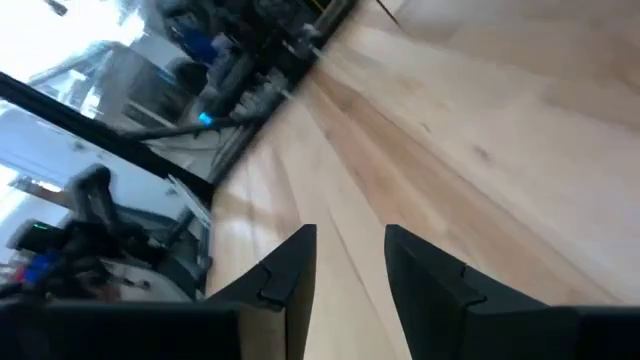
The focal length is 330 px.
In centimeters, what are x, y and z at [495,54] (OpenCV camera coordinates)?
(16.5, -12.0, 30.4)

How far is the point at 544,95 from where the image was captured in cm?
24.2

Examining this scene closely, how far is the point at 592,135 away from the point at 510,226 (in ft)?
0.25

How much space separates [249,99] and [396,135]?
0.46 metres

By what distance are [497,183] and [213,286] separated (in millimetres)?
455

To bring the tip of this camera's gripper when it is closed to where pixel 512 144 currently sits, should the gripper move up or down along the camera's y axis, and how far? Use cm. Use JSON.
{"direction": "up", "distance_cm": 4.7}

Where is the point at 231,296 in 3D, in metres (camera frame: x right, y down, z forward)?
(-0.017, 0.022, 0.061)

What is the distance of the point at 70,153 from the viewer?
11.060 ft

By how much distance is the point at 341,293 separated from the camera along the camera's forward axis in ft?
0.98

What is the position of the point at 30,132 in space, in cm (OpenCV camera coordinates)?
(-290.9, -49.5, 322.0)

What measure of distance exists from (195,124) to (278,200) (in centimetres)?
33.1

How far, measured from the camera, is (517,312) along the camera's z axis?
44mm

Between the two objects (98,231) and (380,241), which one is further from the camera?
(98,231)

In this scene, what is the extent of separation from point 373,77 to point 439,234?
0.29 metres

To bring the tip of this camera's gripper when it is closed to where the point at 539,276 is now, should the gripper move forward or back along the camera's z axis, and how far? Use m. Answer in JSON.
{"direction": "forward", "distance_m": 0.076}

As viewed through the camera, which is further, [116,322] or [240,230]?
[240,230]

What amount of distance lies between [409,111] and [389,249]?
0.29 m

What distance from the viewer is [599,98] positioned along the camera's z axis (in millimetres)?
210

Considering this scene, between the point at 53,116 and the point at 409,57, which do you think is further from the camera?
the point at 53,116

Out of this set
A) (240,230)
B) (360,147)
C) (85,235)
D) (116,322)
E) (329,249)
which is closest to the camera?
(116,322)

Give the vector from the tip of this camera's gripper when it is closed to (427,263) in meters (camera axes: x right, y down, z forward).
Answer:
(0.014, 0.000, -0.034)

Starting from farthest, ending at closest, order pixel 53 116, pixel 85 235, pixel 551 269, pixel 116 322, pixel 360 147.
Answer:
pixel 85 235 → pixel 53 116 → pixel 360 147 → pixel 551 269 → pixel 116 322

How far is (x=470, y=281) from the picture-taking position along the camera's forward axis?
0.216 ft

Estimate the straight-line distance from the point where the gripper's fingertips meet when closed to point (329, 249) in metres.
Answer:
0.24

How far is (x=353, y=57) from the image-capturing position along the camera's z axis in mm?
564

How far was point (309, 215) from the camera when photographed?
41.1 centimetres

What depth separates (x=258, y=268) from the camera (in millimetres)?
73
